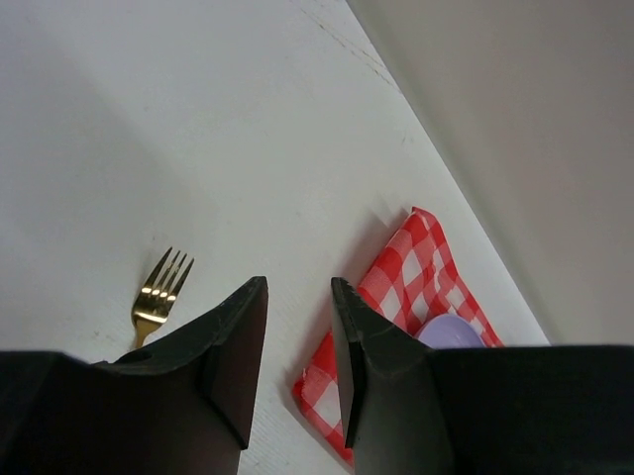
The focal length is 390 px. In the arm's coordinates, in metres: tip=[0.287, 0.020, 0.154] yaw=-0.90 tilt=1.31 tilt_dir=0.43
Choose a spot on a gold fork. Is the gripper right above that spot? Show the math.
Gold fork: at (155, 301)
Where the gripper would land: (162, 323)
Error right in the picture ≈ -0.007 m
Error up in the picture ≈ 0.014 m
Picture right, in the arm's axes = (cos(yaw), sin(yaw)) = (cos(-0.90), sin(-0.90)) = (0.622, -0.783)
Picture up, in the arm's axes = (-sin(yaw), cos(yaw)) = (0.783, 0.622)
Move = error right · picture right + error up · picture up = -0.007 · (0.622, -0.783) + 0.014 · (0.783, 0.622) = (0.007, 0.014) m
New position = tip + move = (0.287, 0.020) + (0.007, 0.014) = (0.294, 0.034) m
Distance to move = √(0.007² + 0.014²) = 0.016 m
Lined up (within 0.02 m)? 0.016 < 0.02, so yes
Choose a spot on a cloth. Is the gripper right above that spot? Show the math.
Cloth: at (412, 284)
Where the gripper would land: (162, 323)
Error right in the picture ≈ 0.251 m
Error up in the picture ≈ 0.059 m
Picture right, in the arm's axes = (cos(yaw), sin(yaw)) = (cos(-0.90), sin(-0.90)) = (0.622, -0.783)
Picture up, in the arm's axes = (-sin(yaw), cos(yaw)) = (0.783, 0.622)
Move = error right · picture right + error up · picture up = 0.251 · (0.622, -0.783) + 0.059 · (0.783, 0.622) = (0.202, -0.160) m
New position = tip + move = (0.287, 0.020) + (0.202, -0.160) = (0.489, -0.140) m
Distance to move = √(0.202² + (-0.160)²) = 0.258 m
Lined up (within 0.02 m)? 0.258 ≥ 0.02, so no
